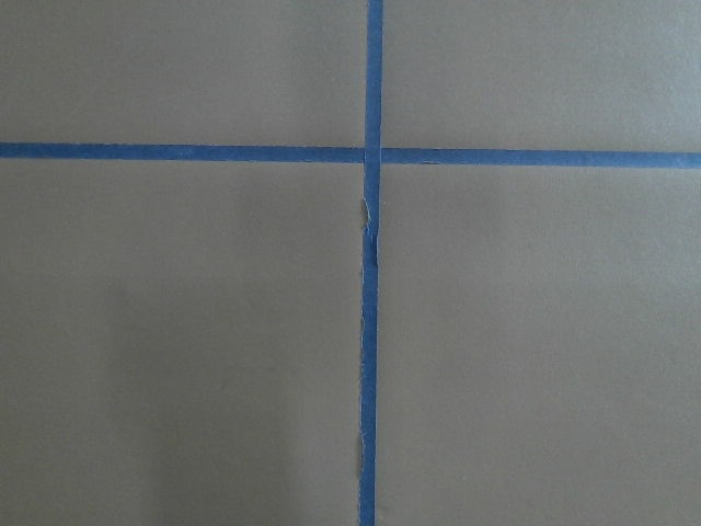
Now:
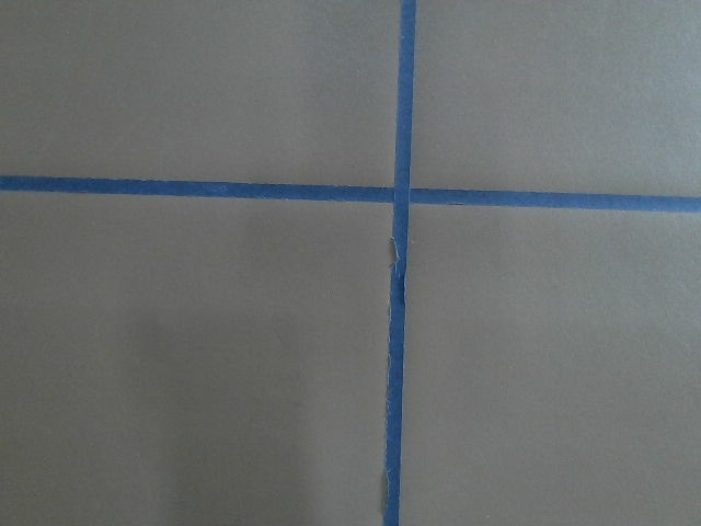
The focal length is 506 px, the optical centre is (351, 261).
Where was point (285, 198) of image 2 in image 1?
[253, 160]
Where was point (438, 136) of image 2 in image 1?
[409, 94]
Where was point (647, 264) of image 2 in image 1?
[622, 221]
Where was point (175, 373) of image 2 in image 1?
[145, 340]
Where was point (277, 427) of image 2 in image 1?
[250, 394]
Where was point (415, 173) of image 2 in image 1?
[386, 132]
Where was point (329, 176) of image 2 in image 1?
[297, 137]
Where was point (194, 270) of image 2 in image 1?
[161, 235]
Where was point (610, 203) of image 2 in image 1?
[584, 159]
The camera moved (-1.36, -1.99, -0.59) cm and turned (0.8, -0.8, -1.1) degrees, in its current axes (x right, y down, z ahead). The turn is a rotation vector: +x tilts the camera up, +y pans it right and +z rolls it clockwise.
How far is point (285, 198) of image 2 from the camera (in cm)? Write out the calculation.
Match in image 1: (253, 160)
Lens distortion: small
Without the rotation = (253, 160) rotated by (-0.8, 0.8, 1.1) degrees = (262, 166)
Shift in y = 166 − 198 = -32 px
Pixels from centre = 166 − 261 = -95 px
Depth = (focal length × move down − pixels from centre × move ahead) ÷ shift = (506 × (-1.99) − (-95) × (-0.59)) ÷ (-32) = (-1006.94 − 56.05) ÷ (-32) = -1062.99 ÷ (-32) = 33.2 cm
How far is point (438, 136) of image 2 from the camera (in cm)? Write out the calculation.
Match in image 1: (409, 94)
Lens distortion: small
Without the rotation = (409, 94) rotated by (-0.8, 0.8, 1.1) degrees = (419, 103)
Shift in y = 103 − 136 = -33 px
Pixels from centre = 103 − 261 = -158 px
Depth = (focal length × move down − pixels from centre × move ahead) ÷ shift = (506 × (-1.99) − (-158) × (-0.59)) ÷ (-33) = (-1006.94 − 93.22) ÷ (-33) = -1100.16 ÷ (-33) = 33.3 cm
